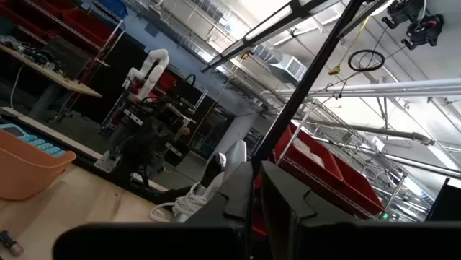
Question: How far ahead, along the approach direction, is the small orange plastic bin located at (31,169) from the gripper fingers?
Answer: 24.3 cm

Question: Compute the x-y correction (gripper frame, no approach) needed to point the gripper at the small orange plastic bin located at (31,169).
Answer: 34.6 cm to the left, 13.5 cm down

